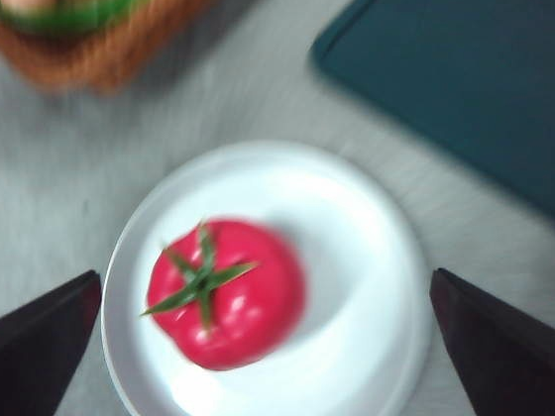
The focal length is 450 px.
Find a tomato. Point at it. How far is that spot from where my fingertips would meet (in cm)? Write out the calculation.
Where the fingertips would meet: at (269, 284), depth ≈ 12.3 cm
Tomato: at (225, 291), depth ≈ 21.5 cm
Ahead = object depth − fingertip depth = 21.5 − 12.3 = 9.2 cm
Right of the fingertips ≈ -2.0 cm
Down from the fingertips ≈ 2.6 cm
Straight-line distance = √(ahead² + right² + down²) = √(9.2² + (-2.0)² + 2.6²) = 9.8 cm
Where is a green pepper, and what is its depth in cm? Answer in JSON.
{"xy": [71, 17], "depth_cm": 33.2}
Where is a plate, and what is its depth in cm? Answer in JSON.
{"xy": [353, 357], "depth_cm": 24.2}
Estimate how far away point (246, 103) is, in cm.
32.5
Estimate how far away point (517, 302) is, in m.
0.244
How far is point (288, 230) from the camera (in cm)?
27.6
